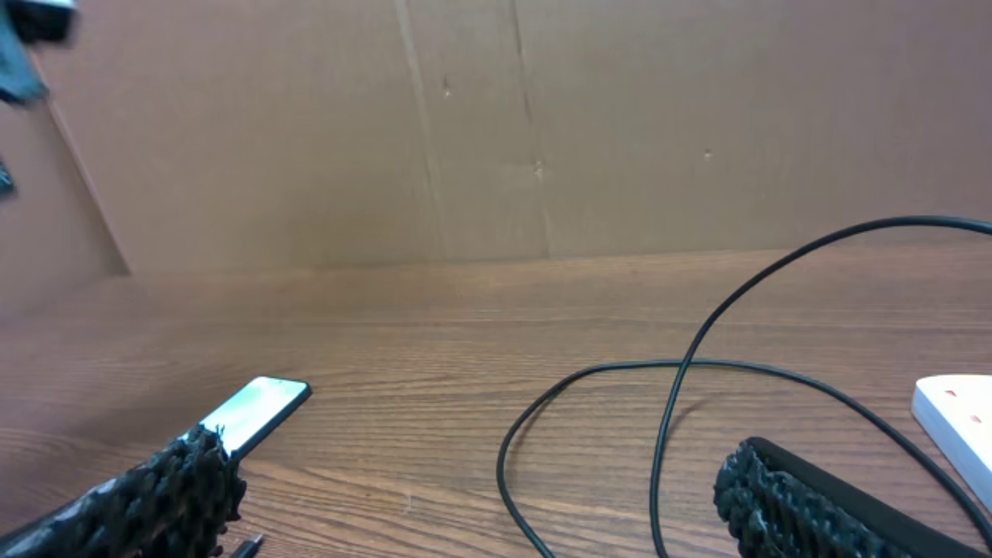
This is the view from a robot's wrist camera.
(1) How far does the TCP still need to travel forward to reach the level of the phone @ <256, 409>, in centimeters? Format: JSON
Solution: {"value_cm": 28.3}
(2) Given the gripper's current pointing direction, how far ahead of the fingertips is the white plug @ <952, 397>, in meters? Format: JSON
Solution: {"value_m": 0.165}
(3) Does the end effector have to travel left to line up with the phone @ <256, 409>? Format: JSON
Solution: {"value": true}
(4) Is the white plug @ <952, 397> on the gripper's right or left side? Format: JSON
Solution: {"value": "right"}
